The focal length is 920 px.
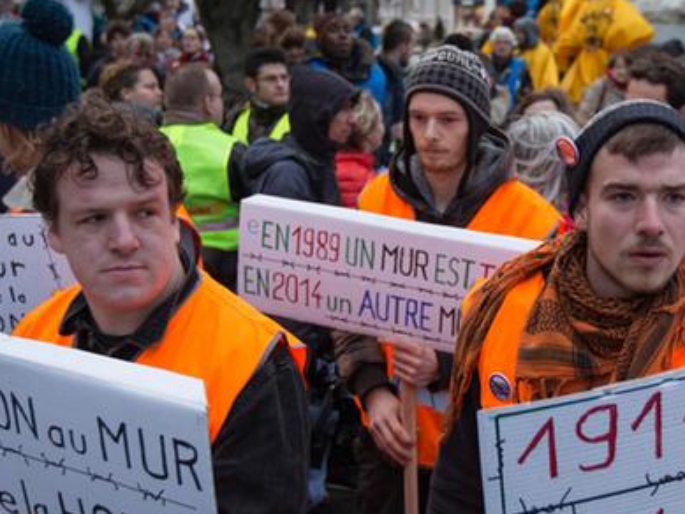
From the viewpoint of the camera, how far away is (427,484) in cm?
303

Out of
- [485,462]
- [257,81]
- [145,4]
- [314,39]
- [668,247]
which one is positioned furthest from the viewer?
[145,4]

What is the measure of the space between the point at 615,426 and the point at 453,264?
3.54 ft

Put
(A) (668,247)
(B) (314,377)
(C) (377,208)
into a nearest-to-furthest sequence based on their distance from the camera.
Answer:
(A) (668,247) < (C) (377,208) < (B) (314,377)

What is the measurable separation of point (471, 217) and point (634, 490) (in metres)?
1.58

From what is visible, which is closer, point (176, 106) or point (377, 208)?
point (377, 208)

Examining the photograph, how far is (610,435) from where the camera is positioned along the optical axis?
1.46m

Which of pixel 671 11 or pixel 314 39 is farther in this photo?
pixel 671 11

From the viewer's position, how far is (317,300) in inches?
109

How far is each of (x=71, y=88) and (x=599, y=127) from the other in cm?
220

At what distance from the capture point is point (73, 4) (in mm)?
16434

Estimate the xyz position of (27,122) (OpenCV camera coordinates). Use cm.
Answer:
(-110, -47, 332)

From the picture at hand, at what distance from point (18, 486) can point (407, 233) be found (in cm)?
125

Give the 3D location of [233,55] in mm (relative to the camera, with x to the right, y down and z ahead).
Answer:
(-1812, -3370, 15620)

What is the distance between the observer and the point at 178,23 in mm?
18629

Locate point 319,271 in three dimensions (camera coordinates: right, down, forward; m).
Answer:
(-0.07, 0.04, 2.73)

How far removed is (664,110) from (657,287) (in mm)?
360

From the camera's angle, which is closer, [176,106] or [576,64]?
[176,106]

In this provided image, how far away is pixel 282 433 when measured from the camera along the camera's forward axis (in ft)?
5.95

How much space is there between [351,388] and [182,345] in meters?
1.24

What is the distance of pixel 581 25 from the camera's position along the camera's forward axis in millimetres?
9652

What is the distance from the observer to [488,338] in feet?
6.46

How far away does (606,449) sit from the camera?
1.46 meters
